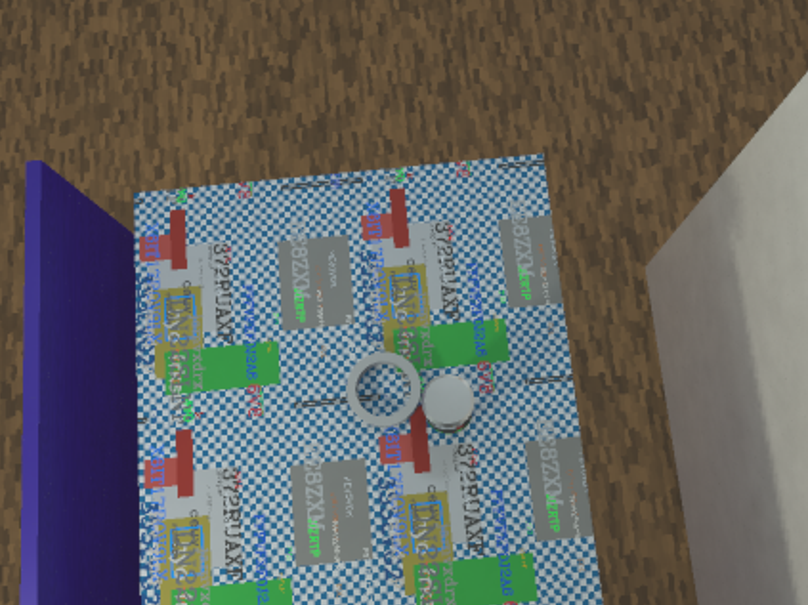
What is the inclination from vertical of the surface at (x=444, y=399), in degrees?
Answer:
90 degrees
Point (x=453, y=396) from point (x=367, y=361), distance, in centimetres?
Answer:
16.5 centimeters
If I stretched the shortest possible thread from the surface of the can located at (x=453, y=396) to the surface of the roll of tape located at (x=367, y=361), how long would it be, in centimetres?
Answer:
0.9 centimeters
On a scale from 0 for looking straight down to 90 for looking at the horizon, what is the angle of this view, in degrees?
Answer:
15 degrees
